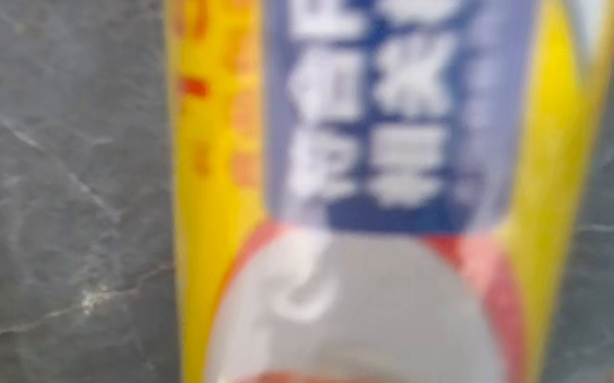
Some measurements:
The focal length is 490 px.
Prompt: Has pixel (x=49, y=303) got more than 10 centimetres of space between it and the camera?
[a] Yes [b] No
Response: [b] No

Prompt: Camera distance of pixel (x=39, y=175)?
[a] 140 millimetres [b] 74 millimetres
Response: [b] 74 millimetres

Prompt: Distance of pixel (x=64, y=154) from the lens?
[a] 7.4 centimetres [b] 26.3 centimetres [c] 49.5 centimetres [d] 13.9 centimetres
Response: [a] 7.4 centimetres

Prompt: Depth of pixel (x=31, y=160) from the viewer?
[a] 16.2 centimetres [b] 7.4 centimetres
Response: [b] 7.4 centimetres

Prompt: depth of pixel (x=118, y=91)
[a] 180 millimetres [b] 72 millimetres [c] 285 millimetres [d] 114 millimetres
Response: [b] 72 millimetres

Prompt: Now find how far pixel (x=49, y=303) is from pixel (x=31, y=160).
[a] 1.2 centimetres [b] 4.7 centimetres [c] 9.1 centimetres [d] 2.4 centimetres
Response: [d] 2.4 centimetres

